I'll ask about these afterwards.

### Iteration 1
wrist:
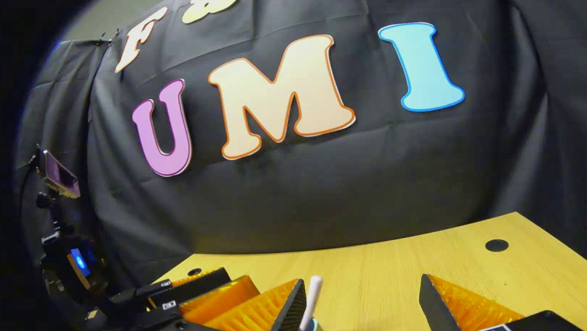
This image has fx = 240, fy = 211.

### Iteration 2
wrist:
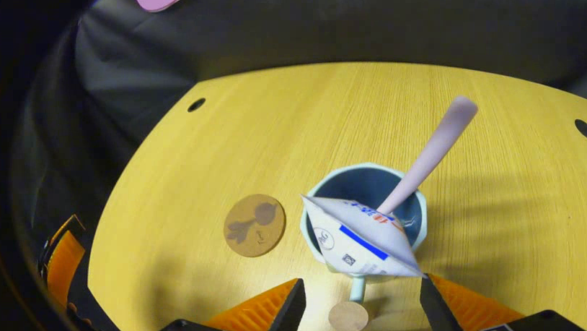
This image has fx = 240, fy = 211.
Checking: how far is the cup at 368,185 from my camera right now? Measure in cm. 15.3
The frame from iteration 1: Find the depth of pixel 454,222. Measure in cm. 47.5
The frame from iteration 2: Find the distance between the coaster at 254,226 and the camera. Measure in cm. 25.0
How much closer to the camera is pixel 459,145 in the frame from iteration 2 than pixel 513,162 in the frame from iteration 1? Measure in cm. 18.0
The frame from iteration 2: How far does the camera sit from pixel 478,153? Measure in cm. 21.3
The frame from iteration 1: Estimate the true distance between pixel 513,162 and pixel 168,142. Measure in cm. 100.8
